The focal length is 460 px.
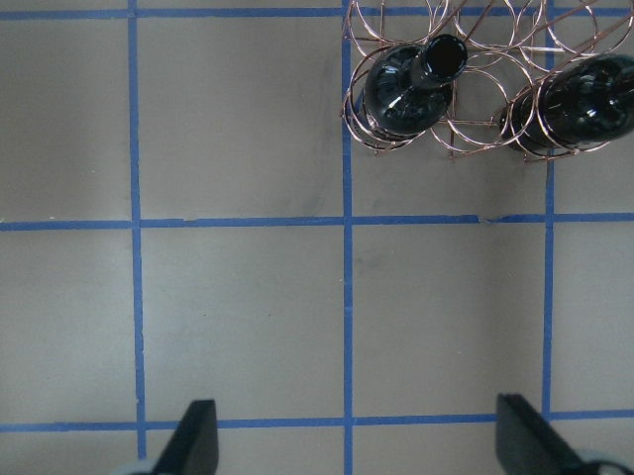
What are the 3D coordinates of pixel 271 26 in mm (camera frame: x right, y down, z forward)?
(-58, -237, 520)

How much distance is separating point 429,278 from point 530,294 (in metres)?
0.122

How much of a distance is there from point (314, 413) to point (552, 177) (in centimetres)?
39.4

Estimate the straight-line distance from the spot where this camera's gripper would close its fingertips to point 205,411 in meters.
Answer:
0.053

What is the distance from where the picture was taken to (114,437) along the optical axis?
538 millimetres

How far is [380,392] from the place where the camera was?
54.3 centimetres

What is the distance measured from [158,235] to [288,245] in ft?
0.496

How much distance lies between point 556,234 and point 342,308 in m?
0.267

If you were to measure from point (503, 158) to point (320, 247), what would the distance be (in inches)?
9.35

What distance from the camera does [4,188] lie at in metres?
0.521

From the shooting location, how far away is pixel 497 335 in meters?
0.543

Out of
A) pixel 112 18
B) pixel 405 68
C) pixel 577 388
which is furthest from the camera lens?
pixel 577 388

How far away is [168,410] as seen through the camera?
53.8 cm

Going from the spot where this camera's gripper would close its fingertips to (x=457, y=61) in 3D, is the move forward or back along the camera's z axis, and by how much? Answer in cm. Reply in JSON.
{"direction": "forward", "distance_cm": 11.6}

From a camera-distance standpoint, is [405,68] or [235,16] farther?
[235,16]

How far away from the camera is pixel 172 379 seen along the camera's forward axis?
53.7 centimetres

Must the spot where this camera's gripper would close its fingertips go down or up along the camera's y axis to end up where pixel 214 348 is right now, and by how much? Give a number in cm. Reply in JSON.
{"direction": "down", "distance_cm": 7.4}

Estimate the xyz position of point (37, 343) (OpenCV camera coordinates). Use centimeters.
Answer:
(-33.3, 12.8, 53.1)

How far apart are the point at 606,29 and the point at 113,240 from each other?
624mm

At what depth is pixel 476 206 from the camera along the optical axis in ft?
1.755

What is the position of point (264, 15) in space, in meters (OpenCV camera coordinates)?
(-0.067, -0.249, 0.519)

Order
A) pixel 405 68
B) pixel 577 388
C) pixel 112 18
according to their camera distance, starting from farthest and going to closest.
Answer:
pixel 577 388, pixel 112 18, pixel 405 68

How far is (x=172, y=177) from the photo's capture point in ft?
1.723

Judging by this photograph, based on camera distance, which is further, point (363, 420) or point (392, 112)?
point (363, 420)

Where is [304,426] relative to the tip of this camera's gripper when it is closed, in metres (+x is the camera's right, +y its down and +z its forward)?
(-0.033, 0.168, 0.383)

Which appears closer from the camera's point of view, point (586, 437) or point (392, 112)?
point (392, 112)

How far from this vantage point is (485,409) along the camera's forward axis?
0.547m
